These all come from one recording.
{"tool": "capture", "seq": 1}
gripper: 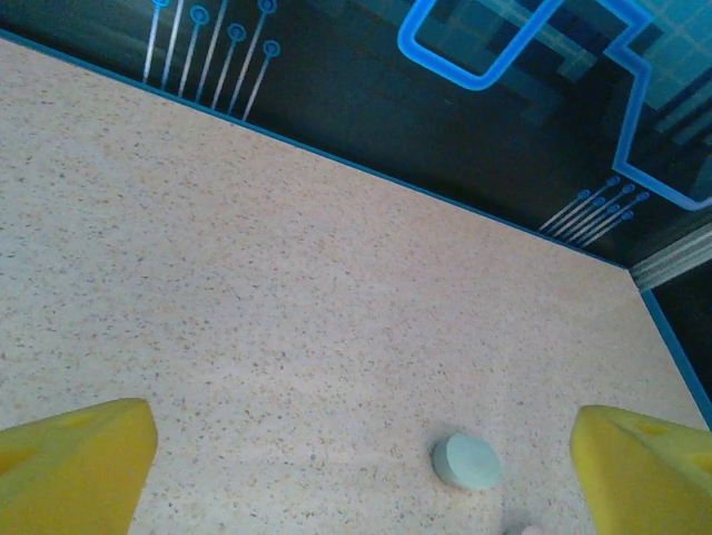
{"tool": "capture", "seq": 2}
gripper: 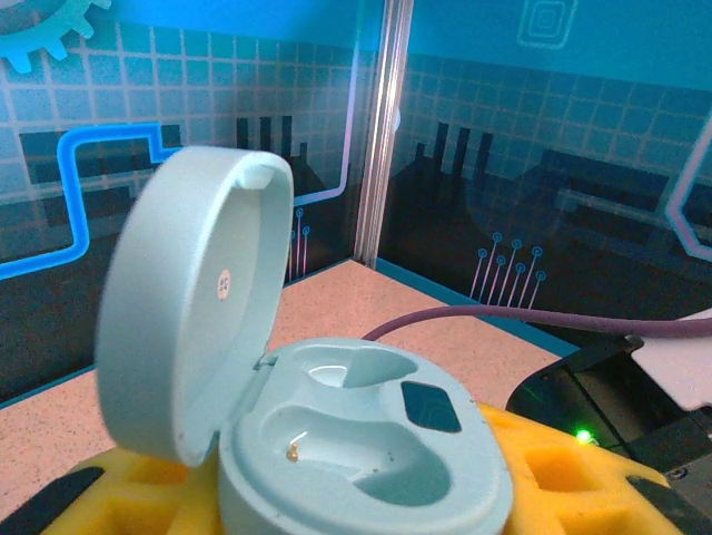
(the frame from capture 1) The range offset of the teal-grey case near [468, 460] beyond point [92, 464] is 11.5 in.
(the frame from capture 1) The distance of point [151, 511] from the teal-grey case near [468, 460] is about 9.6 in.
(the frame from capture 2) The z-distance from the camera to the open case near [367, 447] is 2.5 in.
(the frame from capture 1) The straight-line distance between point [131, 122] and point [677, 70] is 23.9 in.
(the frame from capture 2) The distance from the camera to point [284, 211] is 3.4 in.
